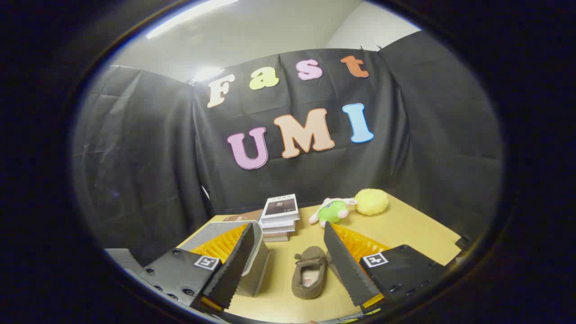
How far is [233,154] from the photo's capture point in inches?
43.43

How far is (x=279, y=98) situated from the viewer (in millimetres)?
1026

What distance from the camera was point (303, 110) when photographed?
1010mm

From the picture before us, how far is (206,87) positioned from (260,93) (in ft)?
2.163

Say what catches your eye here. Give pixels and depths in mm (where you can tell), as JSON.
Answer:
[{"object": "grey storage box", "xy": [257, 270], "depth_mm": 326}, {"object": "wooden table", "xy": [405, 229], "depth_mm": 403}, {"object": "brown moccasin shoe", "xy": [309, 272]}, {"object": "green plush toy", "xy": [333, 211], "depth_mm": 603}, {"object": "yellow plush ball", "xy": [371, 201], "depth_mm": 605}]

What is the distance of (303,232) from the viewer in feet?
2.027

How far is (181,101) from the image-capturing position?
91.1 cm

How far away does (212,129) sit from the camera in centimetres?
108.1

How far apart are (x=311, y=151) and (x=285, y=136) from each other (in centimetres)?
22.2

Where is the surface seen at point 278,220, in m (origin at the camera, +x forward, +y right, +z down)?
(0.616, -0.061, 0.270)

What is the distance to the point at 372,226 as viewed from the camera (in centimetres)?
51.9

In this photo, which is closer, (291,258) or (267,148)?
(291,258)

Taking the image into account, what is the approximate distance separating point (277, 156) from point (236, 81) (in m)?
0.905

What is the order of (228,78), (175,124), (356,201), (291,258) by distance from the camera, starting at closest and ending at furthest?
(291,258) < (356,201) < (175,124) < (228,78)

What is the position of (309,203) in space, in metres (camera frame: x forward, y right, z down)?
(1.068, 0.132, 0.306)

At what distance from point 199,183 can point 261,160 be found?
0.579 meters

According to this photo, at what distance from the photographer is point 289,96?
3.322 feet

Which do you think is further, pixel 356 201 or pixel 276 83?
pixel 276 83
